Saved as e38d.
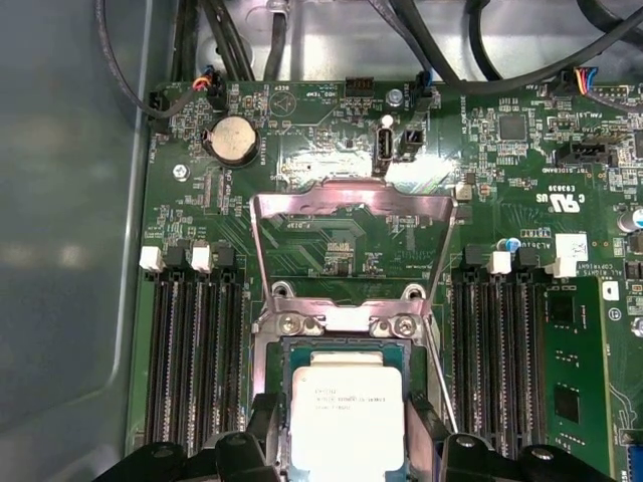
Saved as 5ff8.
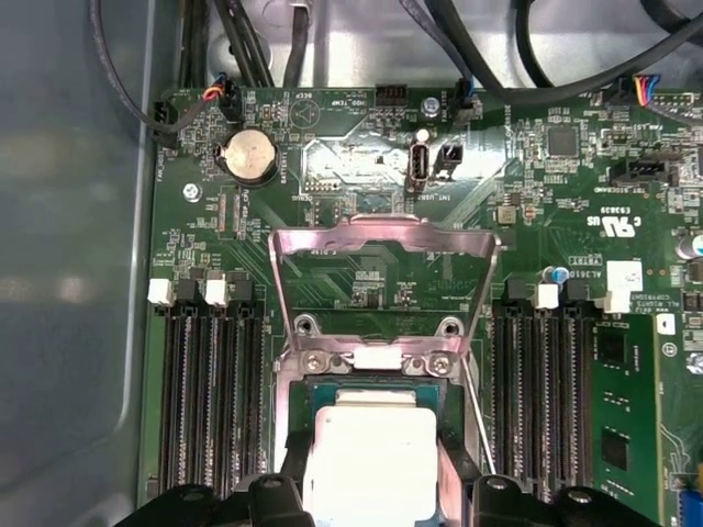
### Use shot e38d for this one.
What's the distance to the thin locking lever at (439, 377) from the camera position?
About 15.8 centimeters from the camera.

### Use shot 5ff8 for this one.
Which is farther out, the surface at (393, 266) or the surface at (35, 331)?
That's the surface at (393, 266).

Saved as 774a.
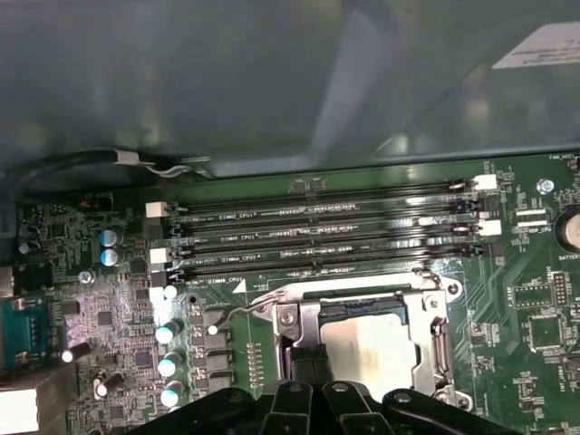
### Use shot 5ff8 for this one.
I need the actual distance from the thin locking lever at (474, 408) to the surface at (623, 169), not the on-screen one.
About 10.4 centimeters, straight-line.

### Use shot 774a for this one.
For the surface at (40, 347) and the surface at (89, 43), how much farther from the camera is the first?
10.6 centimeters farther.

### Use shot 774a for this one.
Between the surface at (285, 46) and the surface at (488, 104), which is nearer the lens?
The surface at (285, 46), I think.

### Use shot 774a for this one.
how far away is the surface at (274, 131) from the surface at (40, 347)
Best guess: 15.0 centimeters.

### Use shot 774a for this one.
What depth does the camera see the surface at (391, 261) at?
The surface at (391, 261) sits about 17.4 centimeters away.

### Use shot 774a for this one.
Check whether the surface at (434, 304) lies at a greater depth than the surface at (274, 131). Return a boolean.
true

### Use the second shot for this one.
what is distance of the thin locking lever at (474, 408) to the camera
The camera is 16.0 centimeters from the thin locking lever at (474, 408).

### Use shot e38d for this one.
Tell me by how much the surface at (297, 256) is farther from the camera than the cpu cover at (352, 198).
My estimate is 5.5 centimeters.

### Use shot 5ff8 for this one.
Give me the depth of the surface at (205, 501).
Approximately 9.6 centimeters.

